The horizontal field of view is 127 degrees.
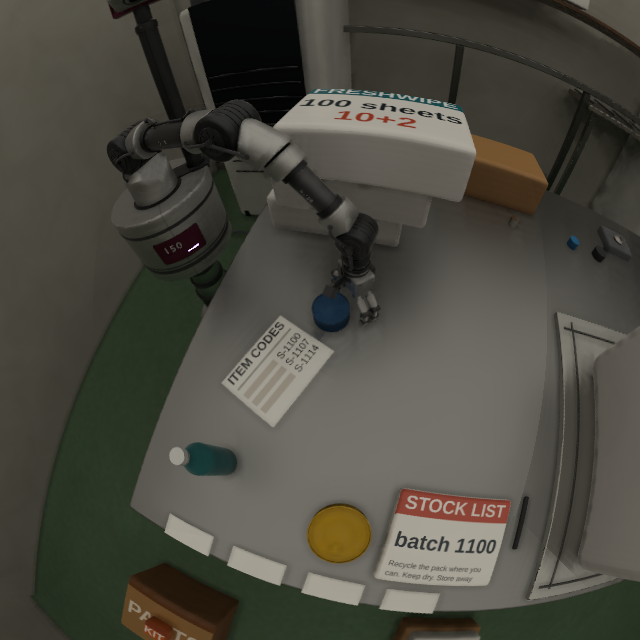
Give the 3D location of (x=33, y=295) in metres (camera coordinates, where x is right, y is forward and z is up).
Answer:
(-1.761, 1.153, 0.151)

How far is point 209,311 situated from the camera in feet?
2.652

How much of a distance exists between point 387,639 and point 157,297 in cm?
265.9

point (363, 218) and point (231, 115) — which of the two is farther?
point (363, 218)

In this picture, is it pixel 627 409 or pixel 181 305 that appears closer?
pixel 627 409

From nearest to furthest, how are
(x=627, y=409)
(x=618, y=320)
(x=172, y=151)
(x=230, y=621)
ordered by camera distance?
(x=627, y=409) → (x=618, y=320) → (x=230, y=621) → (x=172, y=151)

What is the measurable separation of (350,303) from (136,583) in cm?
159.0

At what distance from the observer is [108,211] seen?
1602mm

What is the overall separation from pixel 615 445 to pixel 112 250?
2.775 m

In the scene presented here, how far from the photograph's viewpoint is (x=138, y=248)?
28.23 inches

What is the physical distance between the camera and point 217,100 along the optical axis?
131.8 cm

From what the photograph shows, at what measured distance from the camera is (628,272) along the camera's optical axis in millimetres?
765

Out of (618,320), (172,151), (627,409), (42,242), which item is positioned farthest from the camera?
(172,151)

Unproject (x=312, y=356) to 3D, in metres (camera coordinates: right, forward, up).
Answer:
(-0.019, 0.715, -0.091)

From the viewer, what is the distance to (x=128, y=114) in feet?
4.647

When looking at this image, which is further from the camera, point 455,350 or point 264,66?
point 264,66

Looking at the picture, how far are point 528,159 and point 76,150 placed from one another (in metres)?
2.475

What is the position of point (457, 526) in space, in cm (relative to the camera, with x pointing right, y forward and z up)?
(29.4, 46.1, -44.2)

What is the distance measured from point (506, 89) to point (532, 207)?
1418 millimetres

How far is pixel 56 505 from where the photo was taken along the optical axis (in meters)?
1.162

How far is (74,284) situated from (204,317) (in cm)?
151.5

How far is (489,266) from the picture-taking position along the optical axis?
0.814m

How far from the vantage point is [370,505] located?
0.537 metres
